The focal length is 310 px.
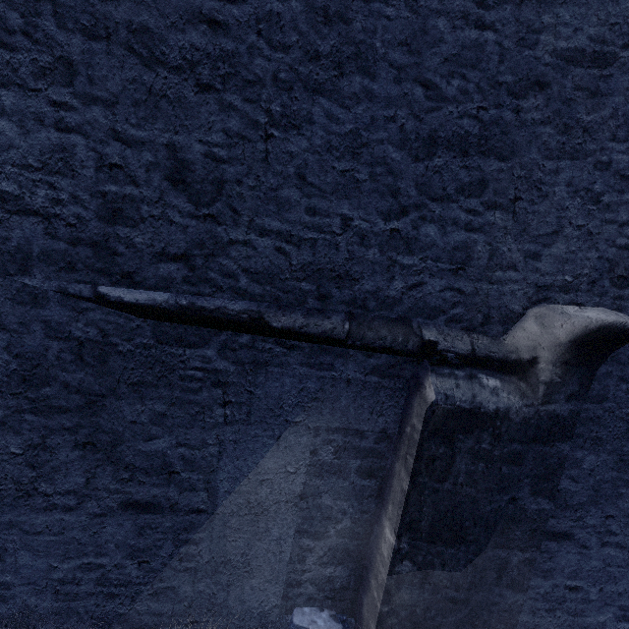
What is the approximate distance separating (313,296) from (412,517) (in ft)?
6.04

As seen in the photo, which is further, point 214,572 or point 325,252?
point 214,572

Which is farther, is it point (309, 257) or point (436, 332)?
point (436, 332)

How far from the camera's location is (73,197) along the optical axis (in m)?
1.95

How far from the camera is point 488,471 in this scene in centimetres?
235

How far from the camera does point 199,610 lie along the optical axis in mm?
2564

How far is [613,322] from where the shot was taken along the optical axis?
207cm

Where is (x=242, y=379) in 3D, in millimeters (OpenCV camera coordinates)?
(-535, 484, 2330)

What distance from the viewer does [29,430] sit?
2133 mm

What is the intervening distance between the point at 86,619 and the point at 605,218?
5.02 meters

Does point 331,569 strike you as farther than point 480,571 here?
Yes

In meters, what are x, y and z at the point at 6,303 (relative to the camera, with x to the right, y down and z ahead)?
(-1.95, -0.07, 1.99)

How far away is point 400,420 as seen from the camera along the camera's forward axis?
259cm

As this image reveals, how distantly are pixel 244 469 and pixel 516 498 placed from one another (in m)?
2.13

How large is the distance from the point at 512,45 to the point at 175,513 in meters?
4.23

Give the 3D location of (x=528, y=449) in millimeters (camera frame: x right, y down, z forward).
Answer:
(1618, 1023, 2381)

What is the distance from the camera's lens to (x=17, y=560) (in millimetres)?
2252

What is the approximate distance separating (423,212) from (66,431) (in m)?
2.98

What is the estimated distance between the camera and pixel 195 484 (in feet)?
7.85

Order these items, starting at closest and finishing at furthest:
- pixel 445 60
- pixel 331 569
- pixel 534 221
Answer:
pixel 445 60, pixel 534 221, pixel 331 569

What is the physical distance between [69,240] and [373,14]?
2.47 m

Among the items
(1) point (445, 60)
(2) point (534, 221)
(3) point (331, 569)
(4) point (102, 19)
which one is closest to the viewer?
(4) point (102, 19)

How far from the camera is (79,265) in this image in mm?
2027
